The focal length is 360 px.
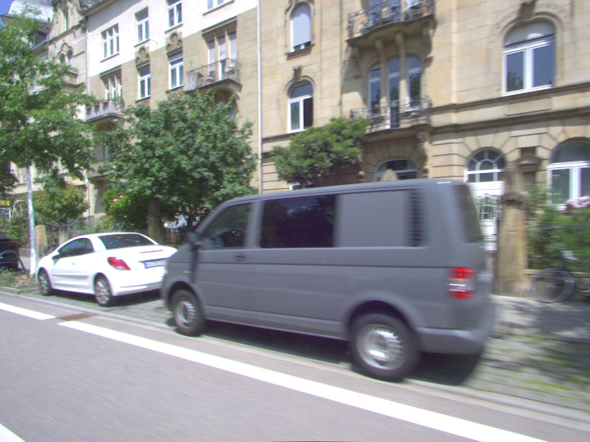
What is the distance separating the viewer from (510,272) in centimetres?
671

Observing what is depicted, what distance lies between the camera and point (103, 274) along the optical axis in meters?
7.60

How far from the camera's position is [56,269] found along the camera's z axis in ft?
27.4

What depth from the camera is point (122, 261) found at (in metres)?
7.29

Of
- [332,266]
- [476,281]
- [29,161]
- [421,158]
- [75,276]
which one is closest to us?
[476,281]

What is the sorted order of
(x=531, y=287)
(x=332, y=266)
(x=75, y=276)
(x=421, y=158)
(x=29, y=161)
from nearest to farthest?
(x=332, y=266)
(x=531, y=287)
(x=75, y=276)
(x=29, y=161)
(x=421, y=158)

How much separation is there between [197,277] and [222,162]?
704cm

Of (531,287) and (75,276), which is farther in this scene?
(75,276)

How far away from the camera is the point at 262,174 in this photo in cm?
1801

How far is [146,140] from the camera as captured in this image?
11.8 meters

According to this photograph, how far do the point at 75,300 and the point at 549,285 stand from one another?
31.4ft

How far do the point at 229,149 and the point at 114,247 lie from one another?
6651 millimetres

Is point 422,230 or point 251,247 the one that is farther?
point 251,247

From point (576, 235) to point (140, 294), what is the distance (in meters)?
9.47

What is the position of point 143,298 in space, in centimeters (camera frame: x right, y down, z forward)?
(-326, 161, 794)

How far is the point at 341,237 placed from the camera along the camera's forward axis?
3.79m

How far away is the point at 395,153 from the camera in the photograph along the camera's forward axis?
46.1 ft

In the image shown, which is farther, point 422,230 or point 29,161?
point 29,161

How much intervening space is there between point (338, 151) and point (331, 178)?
11.1ft

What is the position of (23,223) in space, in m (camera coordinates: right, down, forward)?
(-15.22, 0.15, 21.09)

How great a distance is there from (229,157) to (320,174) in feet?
10.4

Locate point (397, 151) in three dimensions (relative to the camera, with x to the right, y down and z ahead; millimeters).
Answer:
(3992, -2580, 13943)

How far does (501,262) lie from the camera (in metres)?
6.81
